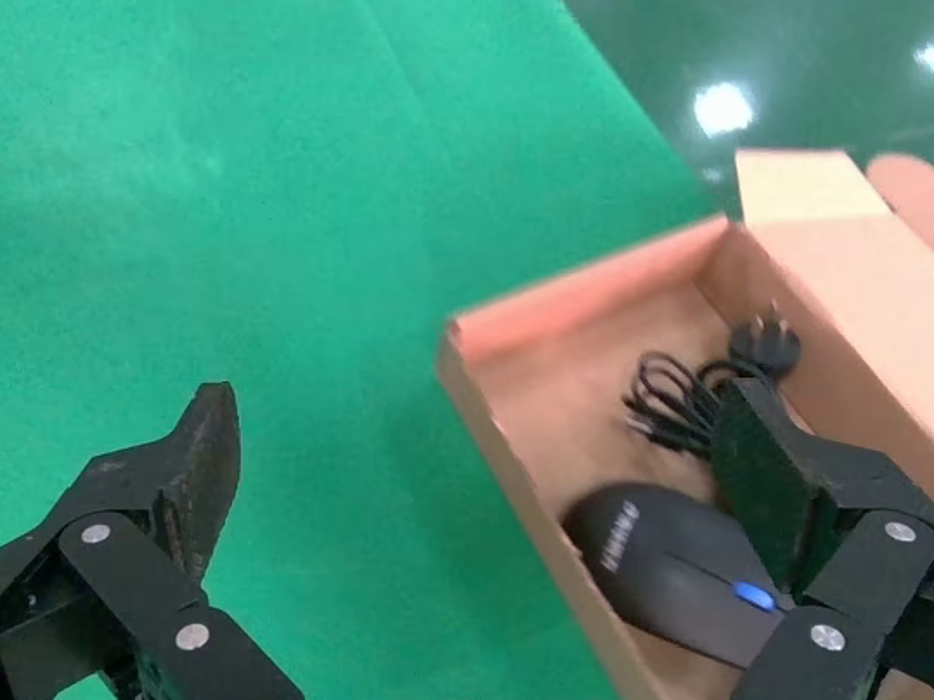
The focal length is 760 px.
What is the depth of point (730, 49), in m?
0.54
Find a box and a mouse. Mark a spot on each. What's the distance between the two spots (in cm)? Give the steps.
Box: at (560, 298), depth ≈ 36.1 cm
Mouse: at (666, 569), depth ≈ 31.4 cm
Offset in the image plane ≈ 12.2 cm
Depth offset = 36.1 - 31.4 = 4.7 cm
Total distance = √(offset in the image plane² + depth offset²) = √(12.2² + 4.7²) = 13.1 cm
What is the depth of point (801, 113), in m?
0.51
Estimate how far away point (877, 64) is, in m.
0.55
